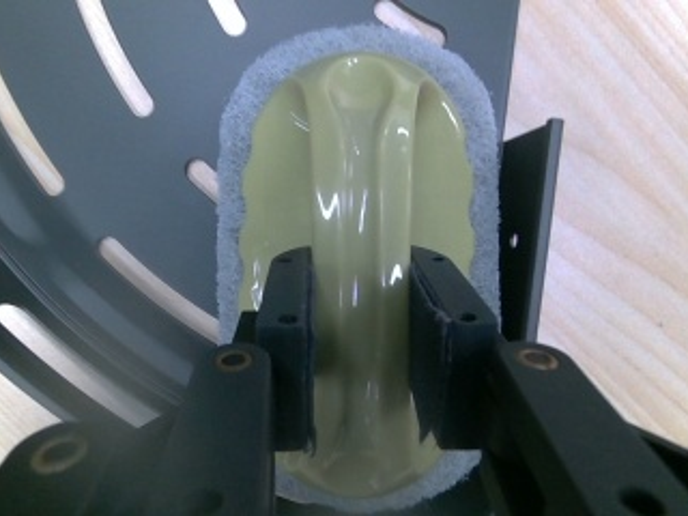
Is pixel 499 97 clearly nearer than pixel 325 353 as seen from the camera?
No

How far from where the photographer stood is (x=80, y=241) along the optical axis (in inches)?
6.01

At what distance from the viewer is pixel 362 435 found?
9.3 cm

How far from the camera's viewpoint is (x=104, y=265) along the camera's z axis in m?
0.154

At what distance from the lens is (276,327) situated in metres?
0.074

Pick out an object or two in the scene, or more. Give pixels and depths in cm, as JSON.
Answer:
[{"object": "glossy olive-green plastic handle", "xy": [366, 226], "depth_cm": 9.3}]

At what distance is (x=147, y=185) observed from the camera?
153 millimetres

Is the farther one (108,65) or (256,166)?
(108,65)

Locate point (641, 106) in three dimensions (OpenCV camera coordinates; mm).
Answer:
(99, -51, 161)

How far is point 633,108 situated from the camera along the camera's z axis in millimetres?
161

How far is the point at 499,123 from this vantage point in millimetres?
158

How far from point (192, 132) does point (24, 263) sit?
0.072 metres

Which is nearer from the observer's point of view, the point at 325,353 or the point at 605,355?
the point at 325,353

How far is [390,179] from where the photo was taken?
0.094m

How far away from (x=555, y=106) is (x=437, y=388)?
12.0 cm

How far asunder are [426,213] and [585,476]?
7.5 cm

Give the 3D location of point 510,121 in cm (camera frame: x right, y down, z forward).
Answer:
(5.5, -4.6, 15.9)

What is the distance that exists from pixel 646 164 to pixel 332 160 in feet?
0.413
